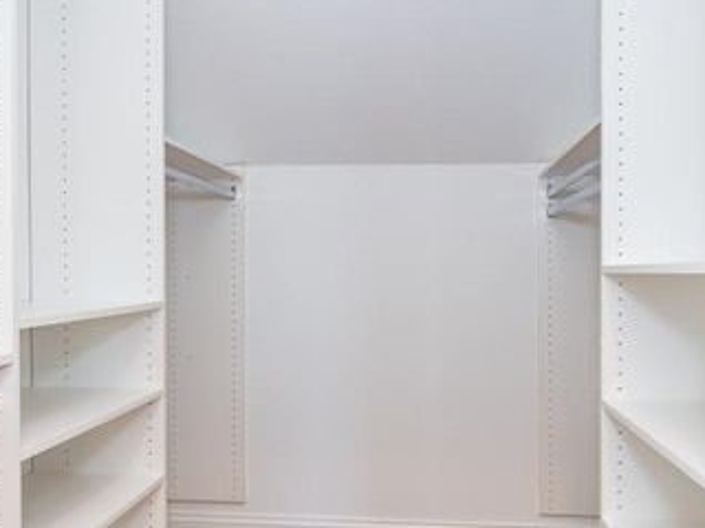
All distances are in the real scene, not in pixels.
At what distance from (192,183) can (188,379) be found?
72 centimetres

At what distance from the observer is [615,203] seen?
1429mm

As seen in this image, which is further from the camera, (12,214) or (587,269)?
(587,269)

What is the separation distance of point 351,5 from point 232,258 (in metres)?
0.94

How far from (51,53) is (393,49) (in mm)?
909

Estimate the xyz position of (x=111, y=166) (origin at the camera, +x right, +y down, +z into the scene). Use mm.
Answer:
(-591, -243, 1654)

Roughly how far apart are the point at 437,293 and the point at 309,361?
1.63 feet

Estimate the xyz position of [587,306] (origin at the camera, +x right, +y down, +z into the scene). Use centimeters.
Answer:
(77, 14, 217)

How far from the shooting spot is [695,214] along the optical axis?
140 centimetres

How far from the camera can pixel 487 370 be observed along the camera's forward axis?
224cm

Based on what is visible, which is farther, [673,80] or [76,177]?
[76,177]

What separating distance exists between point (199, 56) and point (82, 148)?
1.75 feet

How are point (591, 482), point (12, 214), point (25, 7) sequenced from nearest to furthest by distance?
1. point (12, 214)
2. point (25, 7)
3. point (591, 482)

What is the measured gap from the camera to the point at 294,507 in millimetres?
2296

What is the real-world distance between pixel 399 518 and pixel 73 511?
1128 millimetres

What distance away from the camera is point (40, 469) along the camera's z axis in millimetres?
1794

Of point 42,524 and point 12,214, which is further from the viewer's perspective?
point 42,524

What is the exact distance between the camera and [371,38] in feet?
6.25

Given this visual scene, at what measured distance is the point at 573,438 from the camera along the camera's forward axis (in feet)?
7.15

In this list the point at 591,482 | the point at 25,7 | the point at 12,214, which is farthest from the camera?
the point at 591,482

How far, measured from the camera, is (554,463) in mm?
2181

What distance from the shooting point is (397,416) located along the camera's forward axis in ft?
7.49

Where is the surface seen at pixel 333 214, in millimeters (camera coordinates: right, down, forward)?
(-62, -174, 2301)
